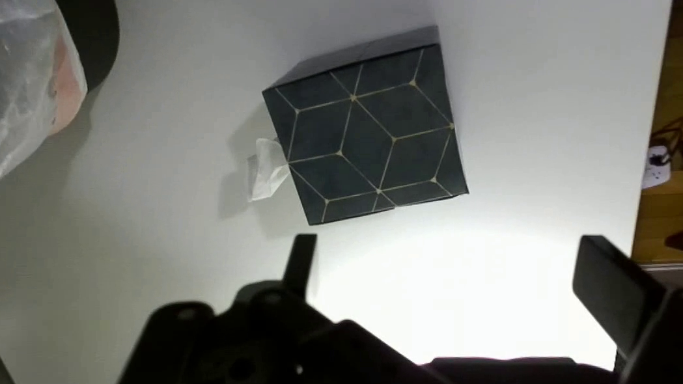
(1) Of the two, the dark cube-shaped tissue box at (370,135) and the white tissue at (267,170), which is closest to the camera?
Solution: The dark cube-shaped tissue box is nearer.
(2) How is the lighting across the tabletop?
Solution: Uneven, with an overexposed bright patch
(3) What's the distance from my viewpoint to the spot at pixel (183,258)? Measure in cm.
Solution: Somewhere near 56.1cm.
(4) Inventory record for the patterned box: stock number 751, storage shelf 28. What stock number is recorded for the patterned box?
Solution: The patterned box's stock number is 751.
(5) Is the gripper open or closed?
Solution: The gripper is open, with its fingers spread wide apart.
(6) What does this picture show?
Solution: A dark box with a gold geometric line pattern and a white tissue sticking out of its side lies on a white table in front of a black gripper, with a translucent plastic bag or wrapping at the upper left.
